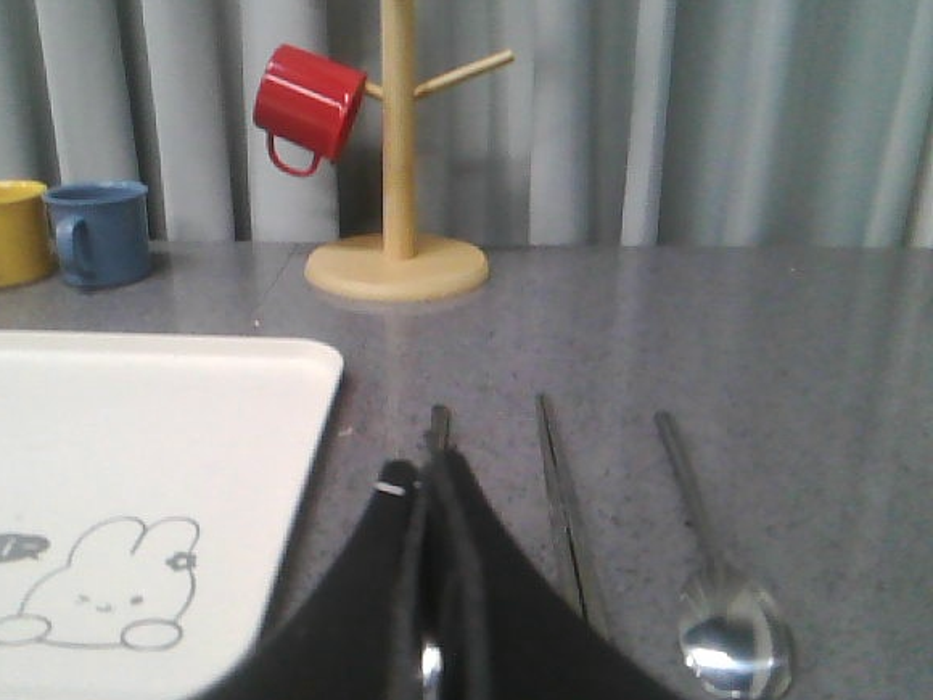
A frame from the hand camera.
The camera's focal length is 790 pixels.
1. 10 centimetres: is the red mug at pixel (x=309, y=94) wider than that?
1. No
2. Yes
1.
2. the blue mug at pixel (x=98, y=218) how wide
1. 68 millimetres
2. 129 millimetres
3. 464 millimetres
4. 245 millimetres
1.
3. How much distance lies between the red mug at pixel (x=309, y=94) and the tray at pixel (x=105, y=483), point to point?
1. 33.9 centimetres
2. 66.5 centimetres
1.
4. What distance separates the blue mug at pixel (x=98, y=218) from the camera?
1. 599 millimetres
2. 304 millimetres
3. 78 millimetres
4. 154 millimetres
1.
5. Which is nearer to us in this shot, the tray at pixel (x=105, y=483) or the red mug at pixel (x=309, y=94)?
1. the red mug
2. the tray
2.
